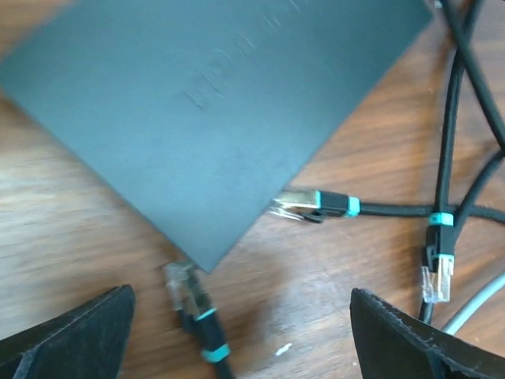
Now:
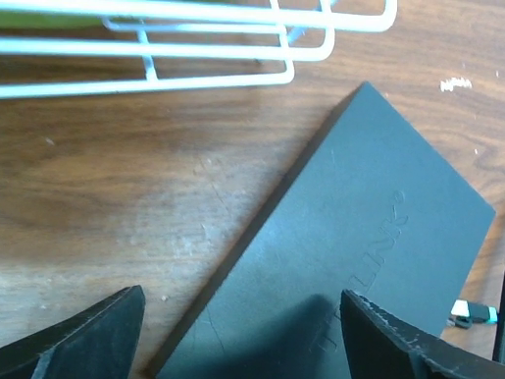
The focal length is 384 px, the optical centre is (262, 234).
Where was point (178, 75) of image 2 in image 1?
out of view
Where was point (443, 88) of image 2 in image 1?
out of view
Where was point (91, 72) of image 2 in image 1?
out of view
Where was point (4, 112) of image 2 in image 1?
out of view
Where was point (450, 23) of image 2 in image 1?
out of view
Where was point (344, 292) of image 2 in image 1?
on the gripper
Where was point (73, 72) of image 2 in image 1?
out of view
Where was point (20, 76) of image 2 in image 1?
out of view
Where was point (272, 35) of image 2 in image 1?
out of view
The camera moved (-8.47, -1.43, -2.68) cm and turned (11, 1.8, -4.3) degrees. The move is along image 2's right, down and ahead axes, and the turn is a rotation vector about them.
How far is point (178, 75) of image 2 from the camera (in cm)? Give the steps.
In image 1: out of view, so can't triangulate
Estimated depth: about 17.3 cm
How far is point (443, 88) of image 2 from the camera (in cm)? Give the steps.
In image 1: out of view, so can't triangulate
Estimated depth: about 23.5 cm
